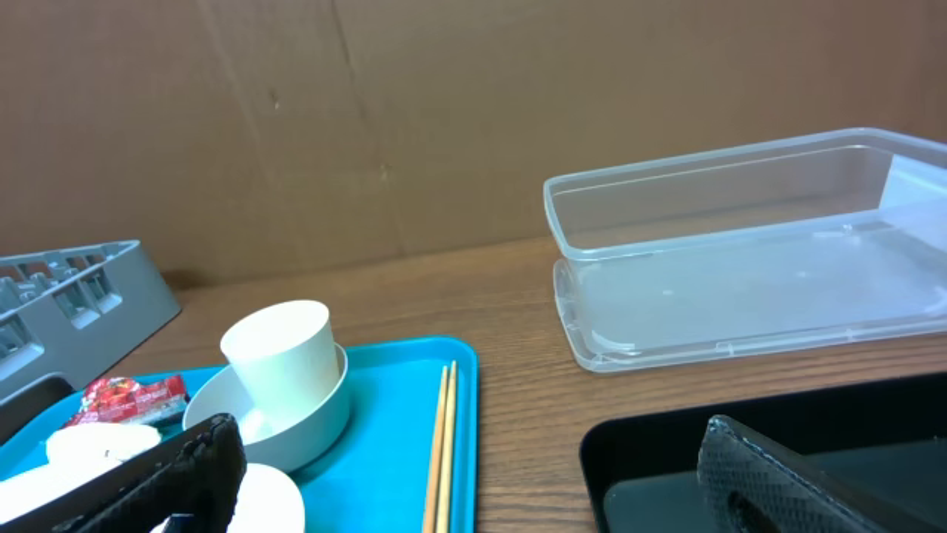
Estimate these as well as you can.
In camera directions, the grey dish rack located at (x=86, y=298) must be moved to the cup located at (x=277, y=345) by 27.8 centimeters to the right, 2.1 centimeters down and 17.3 centimeters back.
In image terms, the vertical direction the crinkled red wrapper must move to reach the grey dish rack located at (x=86, y=298) is up.
Moving the cup over to the crinkled red wrapper requires a horizontal shift in the frame to the left.
